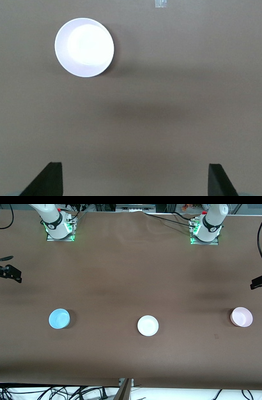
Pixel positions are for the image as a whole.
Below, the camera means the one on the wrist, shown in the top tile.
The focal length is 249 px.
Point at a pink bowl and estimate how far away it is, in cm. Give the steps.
Pixel: (84, 47)
Endpoints: (62, 25), (106, 69)
Span in pixels = sqrt((106 - 62)^2 + (69 - 25)^2) = 62 px
True span: about 12.8 cm
Distance = focal length * true span / span in pixels = 249 * 12.8 / 62 = 51.4 cm
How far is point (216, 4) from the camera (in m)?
0.523
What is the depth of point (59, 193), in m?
0.147
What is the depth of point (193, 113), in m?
0.576
